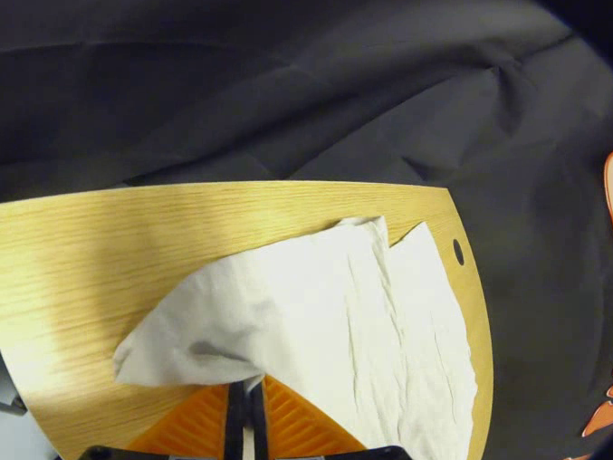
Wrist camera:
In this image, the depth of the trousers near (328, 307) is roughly 200 mm.
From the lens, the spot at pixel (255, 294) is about 164 mm away.
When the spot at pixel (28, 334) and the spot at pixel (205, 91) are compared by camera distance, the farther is the spot at pixel (205, 91).
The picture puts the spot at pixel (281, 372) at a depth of 150 mm.
